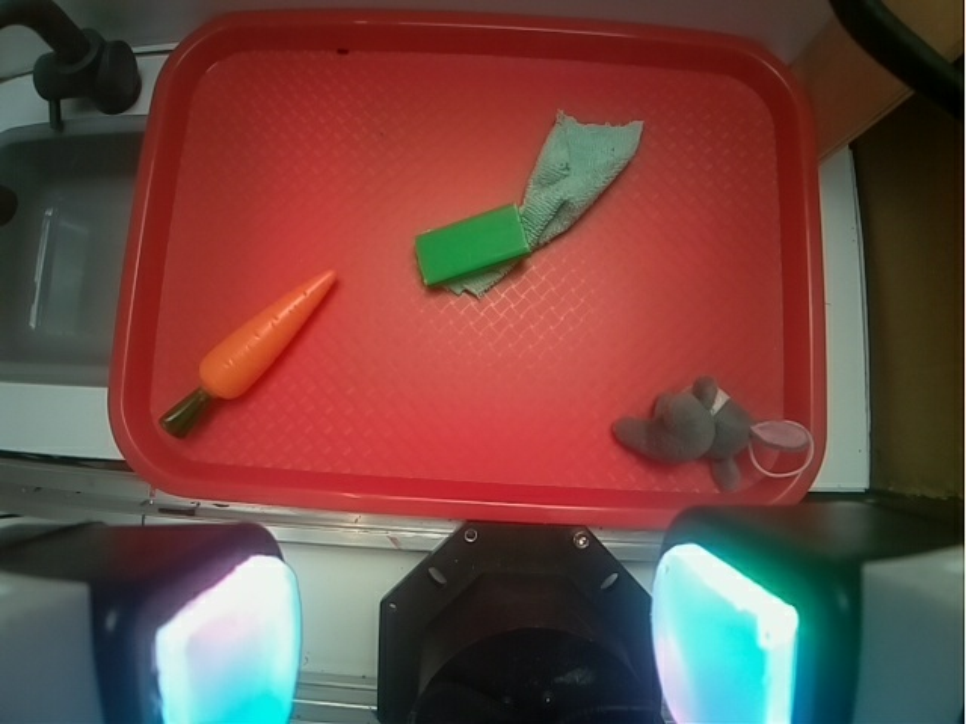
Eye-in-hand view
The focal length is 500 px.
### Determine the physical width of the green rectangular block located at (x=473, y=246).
3.2cm

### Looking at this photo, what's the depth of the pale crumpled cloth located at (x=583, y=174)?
About 29.8cm.

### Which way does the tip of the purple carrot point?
The carrot is orange, not purple, and its tip points toward the upper right.

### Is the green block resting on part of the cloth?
Yes, the green block is lying on top of part of the cloth.

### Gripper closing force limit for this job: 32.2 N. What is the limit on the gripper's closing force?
The gripper's closing force is limited to 32.2 N.

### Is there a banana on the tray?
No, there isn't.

